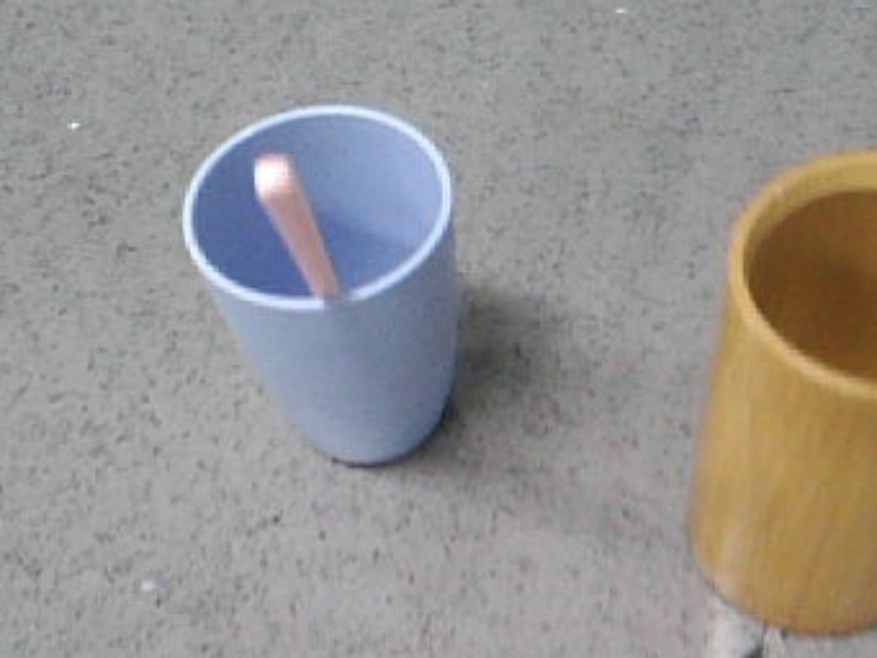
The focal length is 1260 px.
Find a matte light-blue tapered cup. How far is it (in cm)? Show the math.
Pixel: (358, 368)
Edge pixels: (272, 116), (430, 431)
Size in the image = sqrt((430 - 272)**2 + (431 - 116)**2) = 352 px
Actual size ~ 11.4 cm
Distance = focal length * actual size / size in the image = 1260 * 11.4 / 352 = 40.8 cm
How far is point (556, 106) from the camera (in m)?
0.534
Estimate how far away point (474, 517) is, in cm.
42.9
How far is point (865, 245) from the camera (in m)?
0.348
